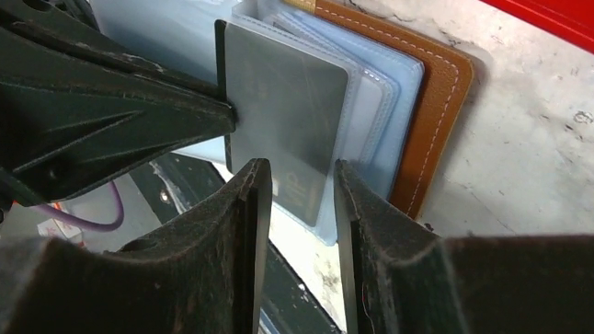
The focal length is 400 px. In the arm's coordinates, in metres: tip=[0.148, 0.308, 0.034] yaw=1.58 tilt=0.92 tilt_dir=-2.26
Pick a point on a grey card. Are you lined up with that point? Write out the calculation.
Grey card: at (282, 84)
Going straight down, the gripper lands at: (318, 159)
Gap right in the image ≈ -0.010 m
Gap up in the image ≈ 0.030 m
Image right, in the arm's axes = (cos(yaw), sin(yaw)) = (cos(1.58), sin(1.58)) = (-0.009, 1.000)
Image up, in the arm's axes = (-sin(yaw), cos(yaw)) = (-1.000, -0.009)
Move = gap right * image right + gap up * image up = -0.010 * (-0.009, 1.000) + 0.030 * (-1.000, -0.009) = (-0.030, -0.010) m
New position = tip + move = (0.148, 0.308) + (-0.030, -0.010) = (0.118, 0.298) m
Distance to move = sqrt((-0.030)^2 + (-0.010)^2) = 0.032 m
Lined up (within 0.02 m)? 0.032 >= 0.02, so no
